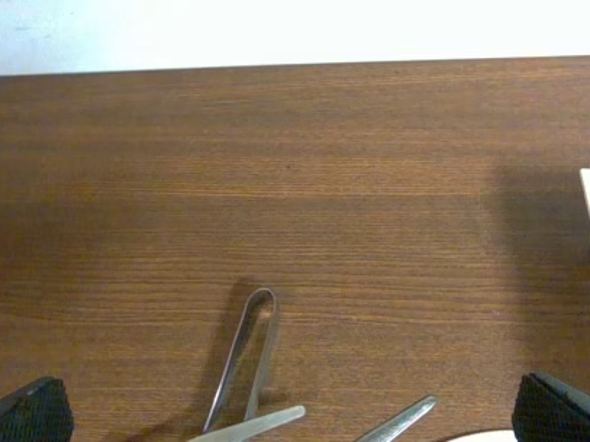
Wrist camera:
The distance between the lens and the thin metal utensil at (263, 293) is 342 millimetres.
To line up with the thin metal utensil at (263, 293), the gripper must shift left.
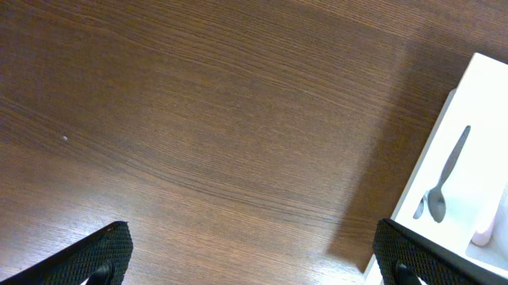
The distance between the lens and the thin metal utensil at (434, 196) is 342 millimetres.
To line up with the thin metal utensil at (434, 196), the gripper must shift right.
